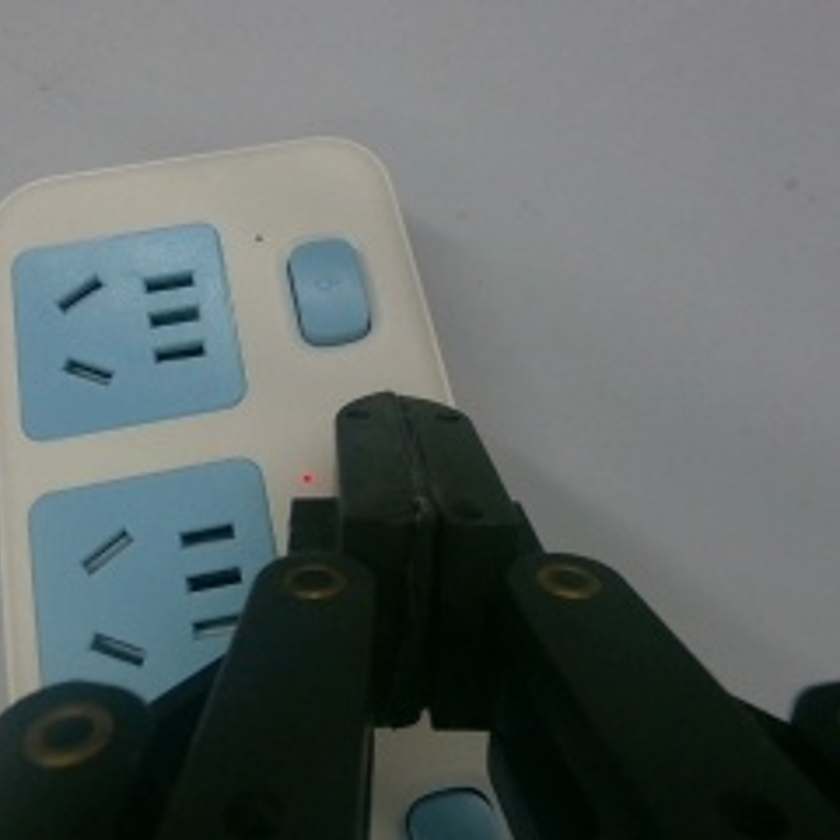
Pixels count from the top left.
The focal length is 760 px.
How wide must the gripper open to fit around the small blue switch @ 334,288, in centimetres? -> 1.1 centimeters.
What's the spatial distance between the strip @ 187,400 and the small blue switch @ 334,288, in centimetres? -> 3.0 centimeters.
